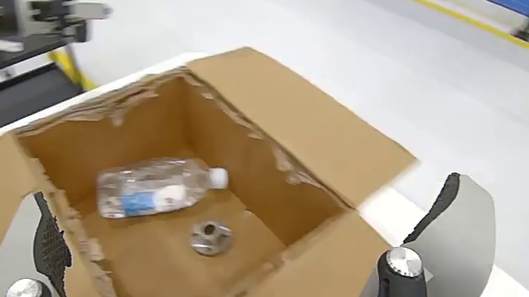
| the round metal fitting aperture needed (centimeters) | 6 |
| estimated depth of the open cardboard box (centimeters) | 44 |
